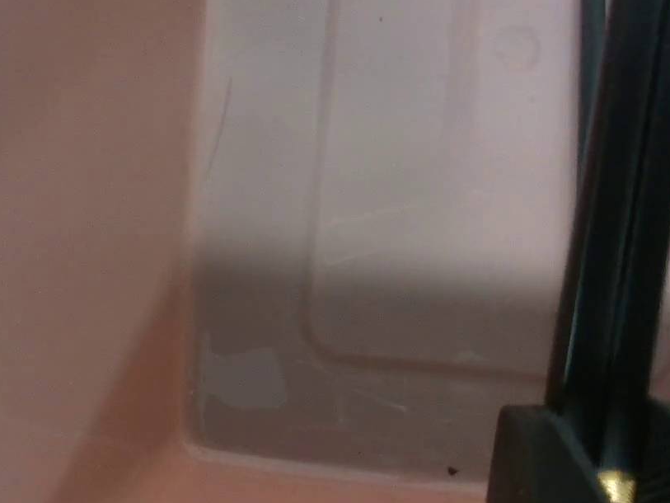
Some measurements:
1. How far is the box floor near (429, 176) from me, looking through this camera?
~20.5 cm.
